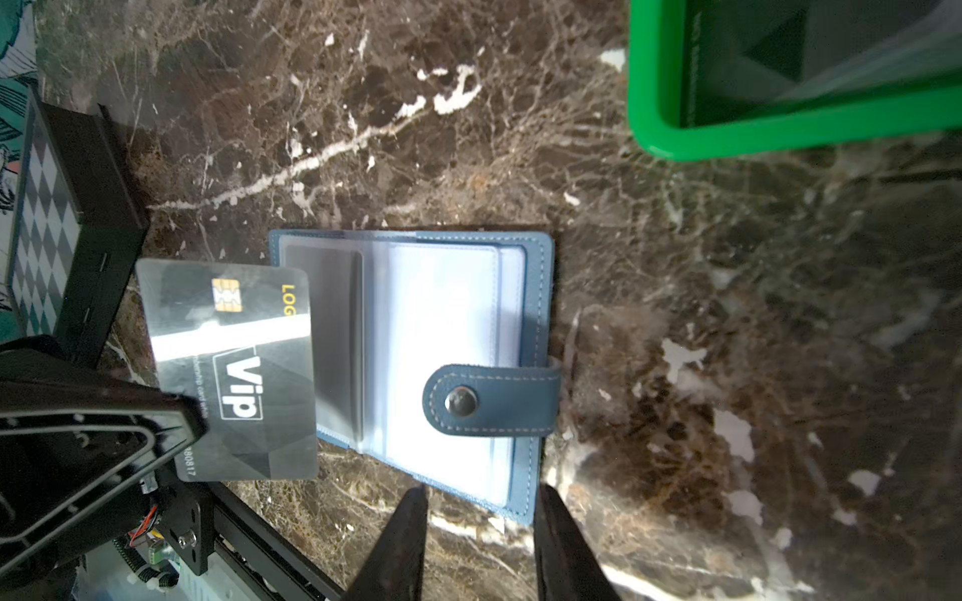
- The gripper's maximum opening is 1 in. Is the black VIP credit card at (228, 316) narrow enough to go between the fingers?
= no
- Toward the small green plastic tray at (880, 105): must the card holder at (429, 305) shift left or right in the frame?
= right
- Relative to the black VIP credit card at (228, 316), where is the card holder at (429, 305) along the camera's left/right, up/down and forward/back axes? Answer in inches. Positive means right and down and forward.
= (2.7, -0.1, 0.6)
